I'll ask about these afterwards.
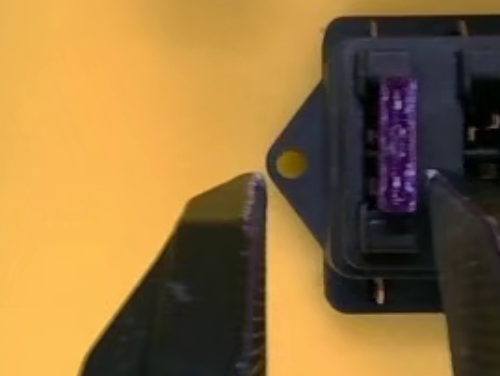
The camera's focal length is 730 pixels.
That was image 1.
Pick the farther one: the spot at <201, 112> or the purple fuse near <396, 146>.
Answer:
The spot at <201, 112>.
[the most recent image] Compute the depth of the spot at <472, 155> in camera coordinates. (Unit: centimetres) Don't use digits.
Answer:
Twelve centimetres.
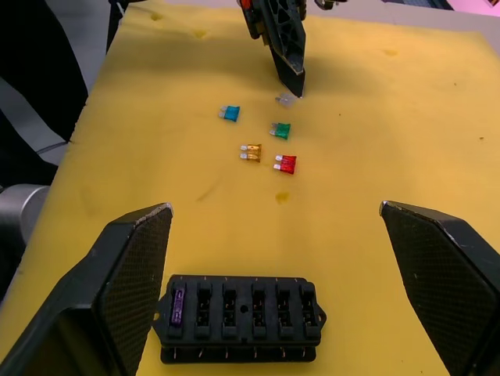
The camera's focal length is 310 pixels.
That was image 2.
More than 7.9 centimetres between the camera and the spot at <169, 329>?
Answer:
Yes.
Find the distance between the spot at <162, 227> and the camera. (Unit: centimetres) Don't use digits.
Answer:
Nine centimetres.
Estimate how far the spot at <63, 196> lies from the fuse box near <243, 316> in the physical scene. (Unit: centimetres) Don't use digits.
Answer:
Eighteen centimetres.
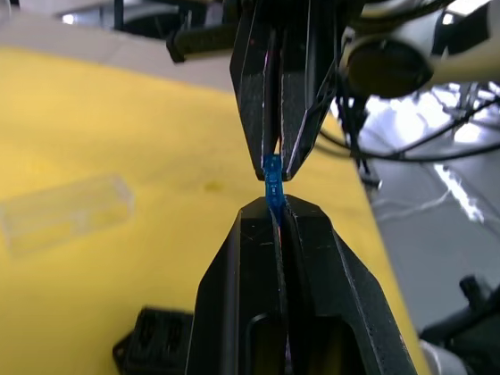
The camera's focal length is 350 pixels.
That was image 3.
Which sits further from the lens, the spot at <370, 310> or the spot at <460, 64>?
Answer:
The spot at <460, 64>.
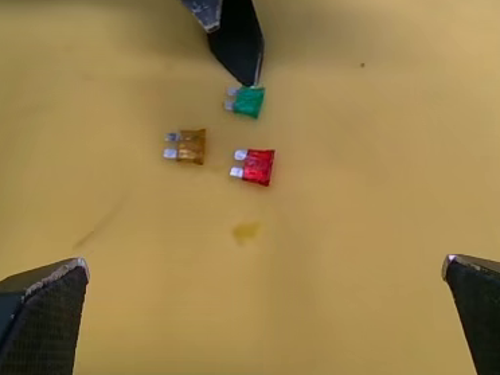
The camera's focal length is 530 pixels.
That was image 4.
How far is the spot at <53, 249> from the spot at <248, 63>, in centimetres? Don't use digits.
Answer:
Thirteen centimetres.
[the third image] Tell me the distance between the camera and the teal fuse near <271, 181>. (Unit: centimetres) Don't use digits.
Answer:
Nine centimetres.
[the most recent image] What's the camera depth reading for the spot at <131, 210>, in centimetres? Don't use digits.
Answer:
Twenty-three centimetres.
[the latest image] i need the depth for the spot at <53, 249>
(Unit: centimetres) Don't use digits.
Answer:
Twenty-one centimetres.
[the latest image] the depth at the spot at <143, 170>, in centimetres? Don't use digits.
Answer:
Twenty-four centimetres.
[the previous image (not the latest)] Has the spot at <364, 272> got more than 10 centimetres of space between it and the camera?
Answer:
No.
